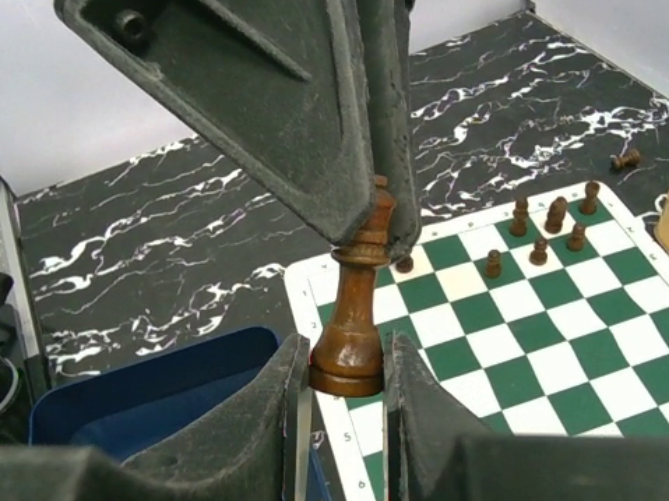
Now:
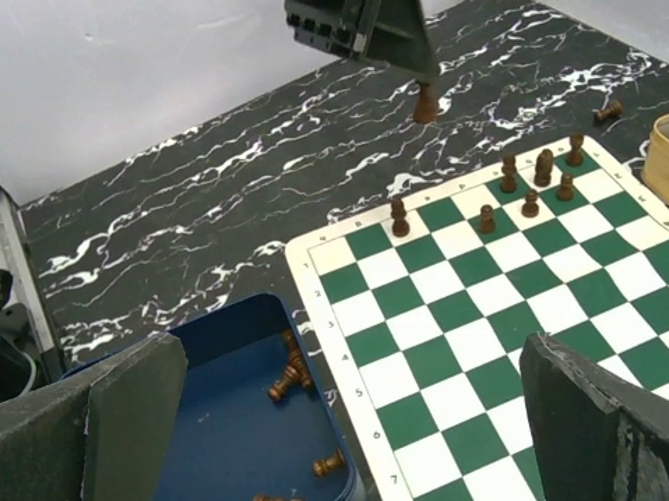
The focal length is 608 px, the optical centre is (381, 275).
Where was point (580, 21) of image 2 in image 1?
[605, 59]
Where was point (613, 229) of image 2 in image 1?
[621, 287]
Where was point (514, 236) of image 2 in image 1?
[520, 284]
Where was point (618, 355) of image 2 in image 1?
[615, 423]
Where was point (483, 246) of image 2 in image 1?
[488, 291]
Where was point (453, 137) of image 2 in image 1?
[466, 170]
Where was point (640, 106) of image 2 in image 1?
[659, 157]
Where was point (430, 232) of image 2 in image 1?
[434, 270]
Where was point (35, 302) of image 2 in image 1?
[24, 303]
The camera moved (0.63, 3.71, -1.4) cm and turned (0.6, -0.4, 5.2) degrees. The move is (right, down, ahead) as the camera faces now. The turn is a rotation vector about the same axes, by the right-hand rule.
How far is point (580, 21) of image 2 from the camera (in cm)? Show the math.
In image 1: (605, 59)
Lens distortion: small
Without the rotation = (605, 59) rotated by (-0.6, 0.4, -5.2) degrees = (589, 46)
Shift in y = 46 - 21 = 25 px
Pixels from centre = 46 - 275 = -229 px
Depth = (focal length * move down - pixels from centre * move ahead) / shift = (608 * 3.71 - (-229) * (-1.4)) / 25 = (2255.68 - 320.6) / 25 = 1935.08 / 25 = 77.4 cm
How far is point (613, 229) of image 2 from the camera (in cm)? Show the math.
In image 1: (621, 287)
Lens distortion: small
Without the rotation = (621, 287) rotated by (-0.6, 0.4, -5.2) degrees = (626, 271)
Shift in y = 271 - 229 = 42 px
Pixels from centre = 271 - 275 = -4 px
Depth = (focal length * move down - pixels from centre * move ahead) / shift = (608 * 3.71 - (-4) * (-1.4)) / 42 = (2255.68 - 5.6) / 42 = 2250.08 / 42 = 53.6 cm
